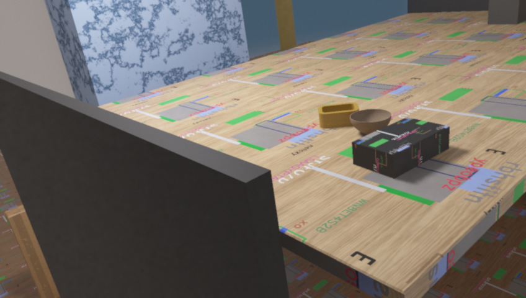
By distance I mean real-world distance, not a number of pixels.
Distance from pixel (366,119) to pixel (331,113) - 7.2 centimeters
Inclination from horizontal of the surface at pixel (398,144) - 0°
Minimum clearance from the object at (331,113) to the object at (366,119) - 1.1 centimeters
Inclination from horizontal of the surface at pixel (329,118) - 90°
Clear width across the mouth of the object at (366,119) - 7.7 centimeters
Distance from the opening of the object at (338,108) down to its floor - 2.5 centimeters
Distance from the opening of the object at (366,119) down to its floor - 3.1 centimeters
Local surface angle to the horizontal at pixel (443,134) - 90°
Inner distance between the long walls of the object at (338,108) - 4.5 centimeters
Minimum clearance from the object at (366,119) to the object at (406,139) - 3.5 centimeters
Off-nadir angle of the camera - 68°
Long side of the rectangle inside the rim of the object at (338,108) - 6.9 centimeters
